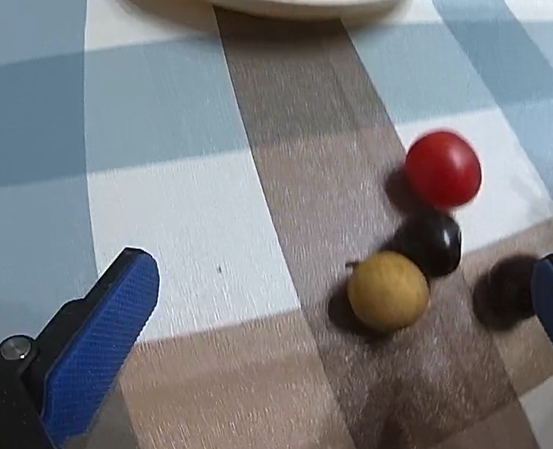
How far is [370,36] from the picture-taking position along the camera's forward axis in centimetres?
26.5

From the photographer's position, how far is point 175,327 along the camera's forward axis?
0.594ft

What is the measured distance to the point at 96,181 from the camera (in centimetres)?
20.0

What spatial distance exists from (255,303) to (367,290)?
0.155 feet

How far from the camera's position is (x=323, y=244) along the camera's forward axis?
0.205 meters

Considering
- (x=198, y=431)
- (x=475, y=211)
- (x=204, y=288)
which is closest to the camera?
(x=198, y=431)

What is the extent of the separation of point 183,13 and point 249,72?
0.062 meters

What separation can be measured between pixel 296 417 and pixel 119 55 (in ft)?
0.668

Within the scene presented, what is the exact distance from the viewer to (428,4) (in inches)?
11.40

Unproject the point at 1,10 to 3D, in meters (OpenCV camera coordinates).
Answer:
(-0.188, -0.124, 0.230)

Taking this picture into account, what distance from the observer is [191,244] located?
197 mm

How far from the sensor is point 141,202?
0.657 ft

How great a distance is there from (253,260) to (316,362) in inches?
2.04

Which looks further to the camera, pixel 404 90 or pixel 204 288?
pixel 404 90

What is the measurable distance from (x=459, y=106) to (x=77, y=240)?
22.5cm

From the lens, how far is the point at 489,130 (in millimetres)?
247

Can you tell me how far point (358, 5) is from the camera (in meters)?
0.229

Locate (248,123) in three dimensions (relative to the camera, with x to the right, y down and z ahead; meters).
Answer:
(-0.015, -0.051, 0.225)

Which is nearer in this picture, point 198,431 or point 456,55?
point 198,431

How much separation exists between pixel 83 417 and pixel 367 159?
18.5 centimetres

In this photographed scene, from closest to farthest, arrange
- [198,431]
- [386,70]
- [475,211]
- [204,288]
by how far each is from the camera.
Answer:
[198,431]
[204,288]
[475,211]
[386,70]

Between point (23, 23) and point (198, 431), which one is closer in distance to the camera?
point (198, 431)

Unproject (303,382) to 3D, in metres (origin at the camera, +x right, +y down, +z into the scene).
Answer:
(0.009, 0.066, 0.179)
